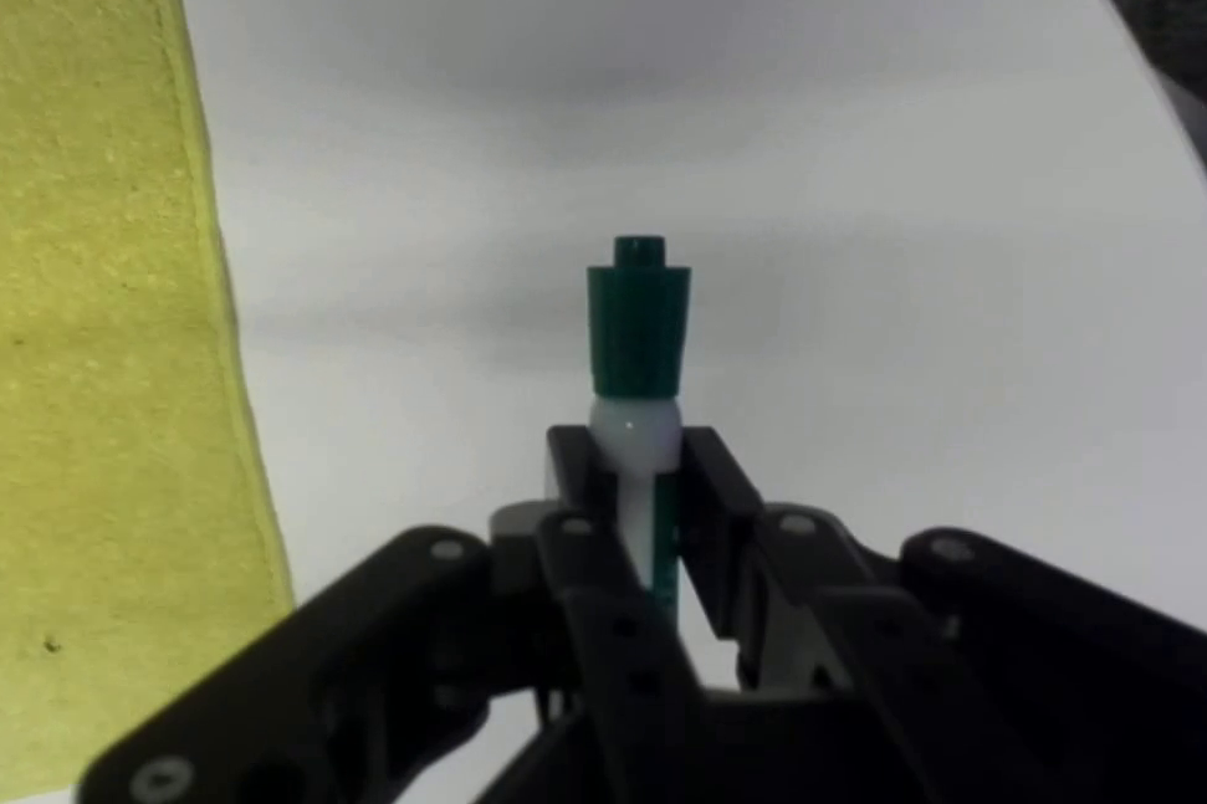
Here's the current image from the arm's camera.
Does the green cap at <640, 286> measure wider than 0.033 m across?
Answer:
Nope
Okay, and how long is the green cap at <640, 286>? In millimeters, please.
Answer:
Around 29 mm
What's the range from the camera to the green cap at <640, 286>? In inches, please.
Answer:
Around 6.3 in
